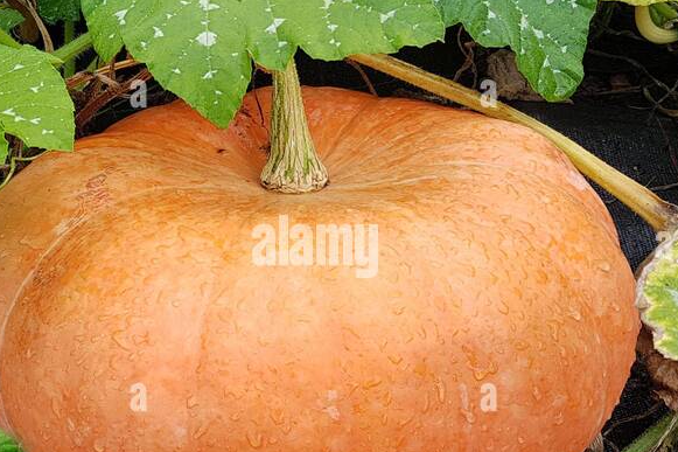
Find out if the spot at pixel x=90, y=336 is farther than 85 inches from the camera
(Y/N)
N

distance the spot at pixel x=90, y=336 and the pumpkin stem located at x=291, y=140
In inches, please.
6.5 inches

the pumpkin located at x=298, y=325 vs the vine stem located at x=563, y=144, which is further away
the vine stem

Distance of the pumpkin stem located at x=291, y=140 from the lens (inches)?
41.1 inches

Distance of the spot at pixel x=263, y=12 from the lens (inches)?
35.4 inches

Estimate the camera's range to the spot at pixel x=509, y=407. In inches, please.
38.5 inches

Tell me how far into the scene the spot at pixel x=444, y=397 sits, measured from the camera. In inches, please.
37.9 inches

